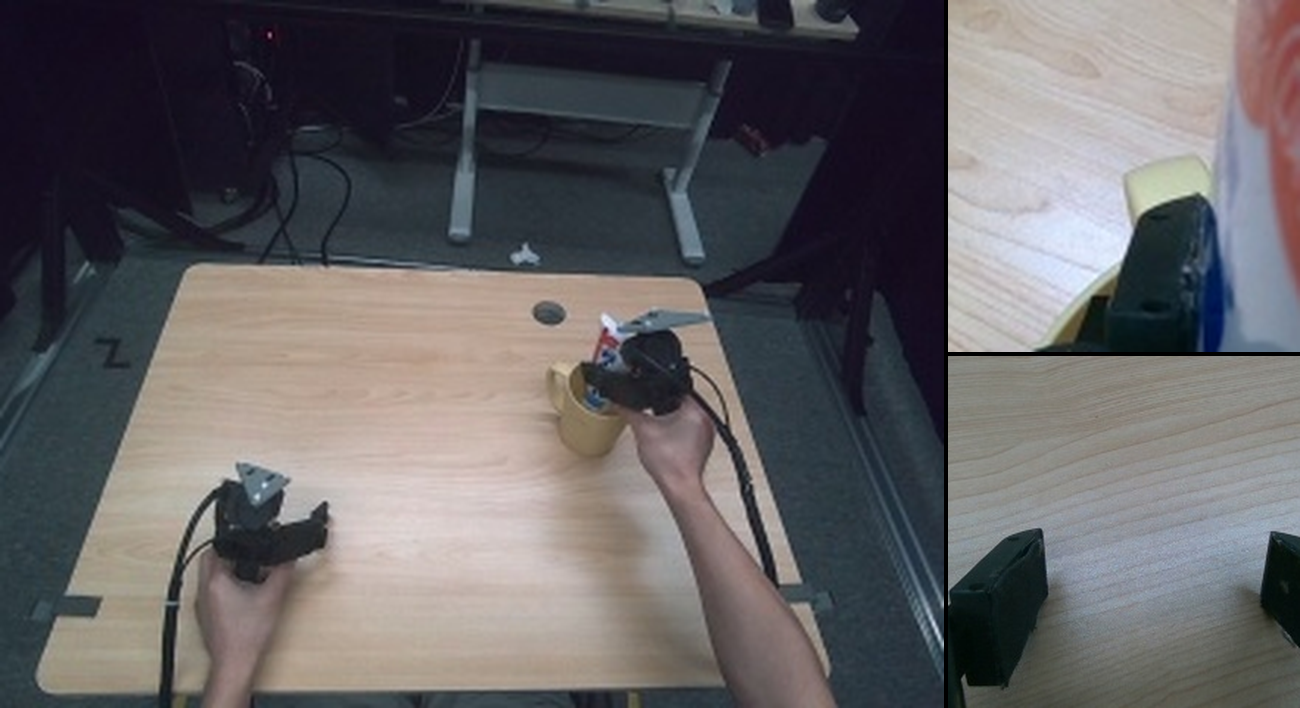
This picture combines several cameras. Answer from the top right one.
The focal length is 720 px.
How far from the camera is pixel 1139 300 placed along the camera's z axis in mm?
87

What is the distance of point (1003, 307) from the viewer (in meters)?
0.230

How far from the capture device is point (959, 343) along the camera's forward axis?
0.225 metres

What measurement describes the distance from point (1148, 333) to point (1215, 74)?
20.6 cm

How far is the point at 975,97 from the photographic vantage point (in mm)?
285

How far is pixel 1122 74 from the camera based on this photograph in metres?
0.284

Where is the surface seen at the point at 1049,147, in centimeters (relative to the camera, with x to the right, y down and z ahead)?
(-2.5, -1.0, 26.6)

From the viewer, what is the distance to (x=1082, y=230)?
24.4 centimetres

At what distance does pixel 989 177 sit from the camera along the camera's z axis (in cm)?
26.1

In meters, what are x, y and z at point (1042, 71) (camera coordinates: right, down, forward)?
(-0.030, -0.040, 0.289)

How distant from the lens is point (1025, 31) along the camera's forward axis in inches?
11.93

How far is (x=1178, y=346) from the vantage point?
8.3cm

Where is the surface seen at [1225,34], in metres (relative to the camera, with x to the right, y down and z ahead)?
(0.041, -0.056, 0.291)
